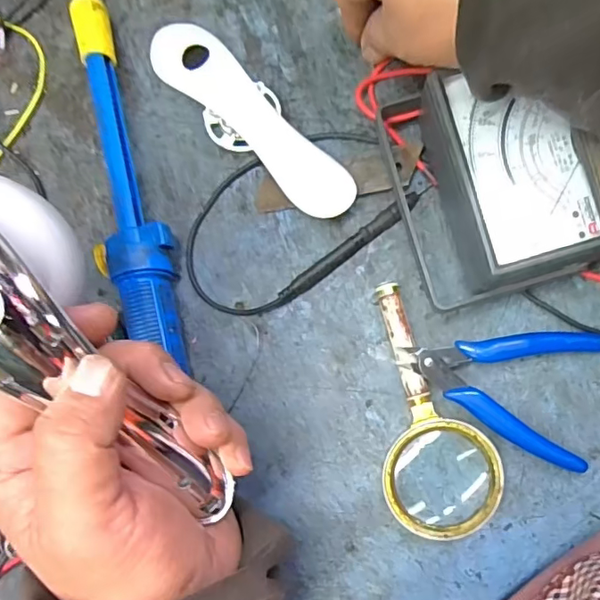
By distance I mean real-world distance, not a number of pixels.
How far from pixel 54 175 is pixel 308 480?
243 mm

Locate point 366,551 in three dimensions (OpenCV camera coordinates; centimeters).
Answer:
(4.0, 15.0, 28.8)

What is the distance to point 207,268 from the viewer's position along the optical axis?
340mm

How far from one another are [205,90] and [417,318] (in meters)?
0.180

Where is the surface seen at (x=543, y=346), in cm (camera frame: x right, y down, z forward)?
(14.1, 2.8, 28.7)

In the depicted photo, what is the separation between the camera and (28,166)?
0.369 metres

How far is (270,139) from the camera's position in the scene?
33.6cm

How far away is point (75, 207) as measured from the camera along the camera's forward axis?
362 millimetres

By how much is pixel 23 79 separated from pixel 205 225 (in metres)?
0.145

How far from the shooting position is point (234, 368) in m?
0.325

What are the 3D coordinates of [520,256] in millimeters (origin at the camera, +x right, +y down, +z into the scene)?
(113, -21, 262)

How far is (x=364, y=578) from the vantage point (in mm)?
285

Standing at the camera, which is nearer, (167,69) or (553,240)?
(553,240)

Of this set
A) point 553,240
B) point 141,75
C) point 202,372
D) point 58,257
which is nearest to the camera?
point 58,257

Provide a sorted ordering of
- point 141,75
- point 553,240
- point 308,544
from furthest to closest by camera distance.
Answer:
point 141,75 > point 308,544 > point 553,240

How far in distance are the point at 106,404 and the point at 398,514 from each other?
0.174 metres

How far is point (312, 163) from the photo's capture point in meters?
0.331

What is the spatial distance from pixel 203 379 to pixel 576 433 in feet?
0.742

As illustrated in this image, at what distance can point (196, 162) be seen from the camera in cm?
35.5

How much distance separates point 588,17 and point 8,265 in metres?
0.226

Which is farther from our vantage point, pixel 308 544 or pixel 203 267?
pixel 203 267

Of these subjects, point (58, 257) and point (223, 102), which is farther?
point (223, 102)

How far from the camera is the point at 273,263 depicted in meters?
0.335
